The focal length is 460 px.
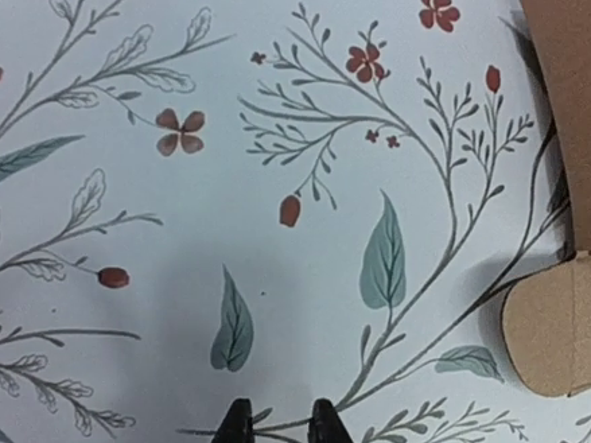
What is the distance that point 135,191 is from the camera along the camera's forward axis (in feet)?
0.37

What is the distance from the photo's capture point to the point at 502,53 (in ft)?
0.46

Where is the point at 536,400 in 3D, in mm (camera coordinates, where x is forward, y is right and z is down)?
(135, 82, 62)

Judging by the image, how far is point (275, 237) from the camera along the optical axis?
0.395 feet

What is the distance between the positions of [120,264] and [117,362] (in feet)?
0.09

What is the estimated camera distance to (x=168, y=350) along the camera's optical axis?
113 millimetres

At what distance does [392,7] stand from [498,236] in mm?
80

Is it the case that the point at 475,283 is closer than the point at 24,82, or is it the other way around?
the point at 24,82

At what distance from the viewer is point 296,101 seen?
0.12 meters

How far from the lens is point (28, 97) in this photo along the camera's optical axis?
109mm

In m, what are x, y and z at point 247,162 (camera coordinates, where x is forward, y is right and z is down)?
(0.120, -0.013, -0.016)

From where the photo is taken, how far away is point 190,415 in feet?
0.37

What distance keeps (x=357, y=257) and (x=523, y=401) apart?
79mm

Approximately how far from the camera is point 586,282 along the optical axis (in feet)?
0.44

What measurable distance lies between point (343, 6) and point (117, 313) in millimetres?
110

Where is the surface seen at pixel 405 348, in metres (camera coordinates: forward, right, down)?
(0.126, 0.032, 0.037)

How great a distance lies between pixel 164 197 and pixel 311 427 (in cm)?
7.1

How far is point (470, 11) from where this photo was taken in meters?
0.14

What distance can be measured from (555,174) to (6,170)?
0.17m

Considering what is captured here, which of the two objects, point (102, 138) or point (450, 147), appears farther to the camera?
point (450, 147)
